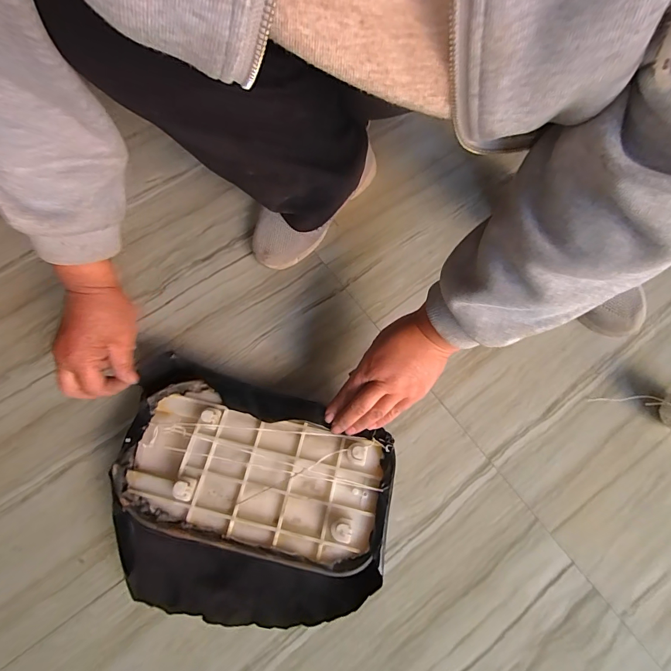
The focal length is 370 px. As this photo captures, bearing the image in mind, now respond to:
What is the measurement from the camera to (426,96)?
0.190 m

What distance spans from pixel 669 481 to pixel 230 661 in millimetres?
514

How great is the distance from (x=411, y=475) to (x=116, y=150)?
432 mm

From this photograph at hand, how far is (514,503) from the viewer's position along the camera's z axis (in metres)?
0.415

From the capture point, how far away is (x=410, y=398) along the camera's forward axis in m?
0.384

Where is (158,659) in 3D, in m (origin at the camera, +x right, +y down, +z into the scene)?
(-0.180, 0.330, 0.377)

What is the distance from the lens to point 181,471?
0.392m

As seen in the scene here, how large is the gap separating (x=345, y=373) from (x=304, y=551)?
0.657 feet

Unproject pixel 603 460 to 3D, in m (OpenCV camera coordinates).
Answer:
(0.311, 0.145, 0.431)

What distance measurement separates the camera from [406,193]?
0.577 m

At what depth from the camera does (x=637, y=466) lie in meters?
0.427

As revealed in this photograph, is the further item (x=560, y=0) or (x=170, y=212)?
(x=170, y=212)

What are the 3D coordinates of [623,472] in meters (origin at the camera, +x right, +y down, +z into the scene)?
(0.330, 0.157, 0.425)

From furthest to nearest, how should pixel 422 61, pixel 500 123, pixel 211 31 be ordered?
pixel 500 123
pixel 422 61
pixel 211 31

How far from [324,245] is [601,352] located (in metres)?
0.393

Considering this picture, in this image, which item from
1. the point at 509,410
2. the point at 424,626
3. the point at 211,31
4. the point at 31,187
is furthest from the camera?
the point at 509,410

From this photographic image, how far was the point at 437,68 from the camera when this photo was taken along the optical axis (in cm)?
17.8

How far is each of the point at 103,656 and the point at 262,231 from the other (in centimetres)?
50.8

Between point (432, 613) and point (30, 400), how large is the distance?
53.7 cm

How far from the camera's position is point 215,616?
0.384 m

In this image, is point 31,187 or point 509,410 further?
point 509,410

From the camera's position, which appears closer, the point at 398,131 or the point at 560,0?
the point at 560,0

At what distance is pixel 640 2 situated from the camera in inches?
5.02
